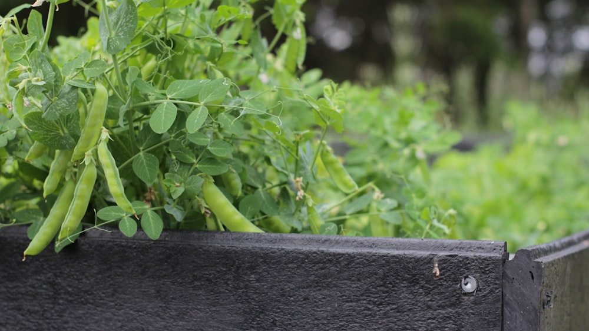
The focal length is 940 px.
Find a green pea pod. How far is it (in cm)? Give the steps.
Pixel: (79, 201)
Opposite edges: (60, 240), (93, 162)
Size in the image = sqrt((93 - 60)^2 + (240 - 162)^2) = 85 px
Real size ≈ 7.0 cm
Depth = focal length * real size / size in the image = 940 * 7.0 / 85 = 77.4 cm
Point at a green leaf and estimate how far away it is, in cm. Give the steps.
Pixel: (54, 130)
Opposite edges: (25, 122), (79, 135)
Size in the image = sqrt((79 - 25)^2 + (135 - 122)^2) = 56 px
Real size ≈ 4.7 cm
Depth = focal length * real size / size in the image = 940 * 4.7 / 56 = 78.9 cm
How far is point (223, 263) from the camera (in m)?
0.800
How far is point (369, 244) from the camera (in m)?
0.778
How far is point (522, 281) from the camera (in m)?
0.743
